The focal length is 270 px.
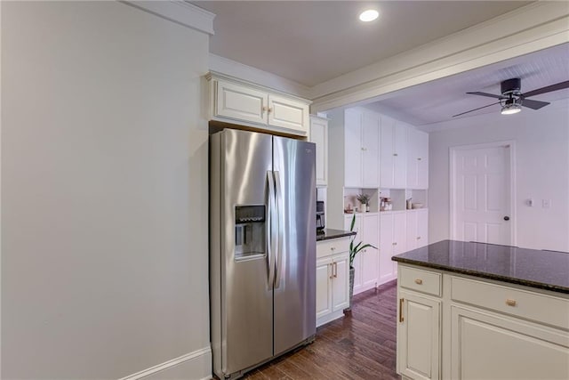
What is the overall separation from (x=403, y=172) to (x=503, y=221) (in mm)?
1711

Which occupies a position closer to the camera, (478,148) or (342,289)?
(342,289)

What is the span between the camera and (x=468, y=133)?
4.66 m

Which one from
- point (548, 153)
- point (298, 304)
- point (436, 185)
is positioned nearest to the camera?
point (298, 304)

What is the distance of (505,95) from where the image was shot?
10.1 feet

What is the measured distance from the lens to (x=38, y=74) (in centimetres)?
147

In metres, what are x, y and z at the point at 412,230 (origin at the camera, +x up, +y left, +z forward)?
(-0.69, -2.21, 4.67)

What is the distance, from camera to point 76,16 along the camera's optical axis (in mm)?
1580

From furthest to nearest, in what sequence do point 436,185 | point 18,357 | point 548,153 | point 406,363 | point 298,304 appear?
1. point 436,185
2. point 548,153
3. point 298,304
4. point 406,363
5. point 18,357

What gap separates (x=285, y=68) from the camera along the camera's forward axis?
291 cm

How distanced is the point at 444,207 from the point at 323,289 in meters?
3.30

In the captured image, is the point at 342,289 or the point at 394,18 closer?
the point at 394,18

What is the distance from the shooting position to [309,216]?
8.09 feet

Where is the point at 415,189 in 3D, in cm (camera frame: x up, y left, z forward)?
(2, -234, 484)

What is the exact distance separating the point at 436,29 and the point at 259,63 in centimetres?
160

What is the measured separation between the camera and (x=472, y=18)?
2027 millimetres

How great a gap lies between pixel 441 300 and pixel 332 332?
1361 millimetres

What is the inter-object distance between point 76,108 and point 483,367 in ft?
9.19

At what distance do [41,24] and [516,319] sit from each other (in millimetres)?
3038

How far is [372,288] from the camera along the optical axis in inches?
155

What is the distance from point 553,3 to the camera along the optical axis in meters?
1.78

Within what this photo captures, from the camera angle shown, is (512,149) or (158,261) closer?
(158,261)

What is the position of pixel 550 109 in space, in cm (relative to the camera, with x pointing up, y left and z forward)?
(115, -379, 386)
